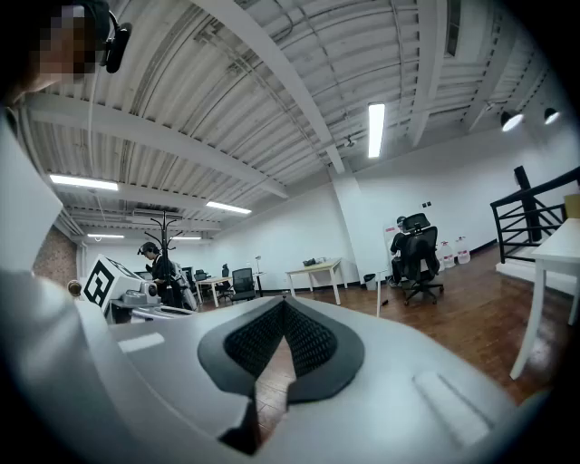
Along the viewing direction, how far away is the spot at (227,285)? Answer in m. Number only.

4.28

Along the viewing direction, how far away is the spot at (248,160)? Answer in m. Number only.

2.55

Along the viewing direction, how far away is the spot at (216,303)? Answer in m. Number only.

3.38

